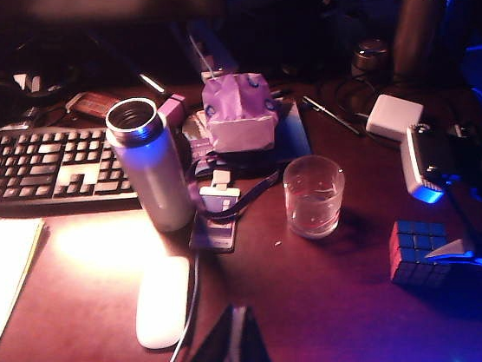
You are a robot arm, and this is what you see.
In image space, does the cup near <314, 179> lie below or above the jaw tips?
above
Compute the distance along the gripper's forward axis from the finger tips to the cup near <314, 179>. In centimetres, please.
38.5 cm
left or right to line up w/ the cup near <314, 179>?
right
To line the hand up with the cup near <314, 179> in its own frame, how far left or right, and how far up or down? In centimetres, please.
right: 5.7 cm and down: 20.7 cm
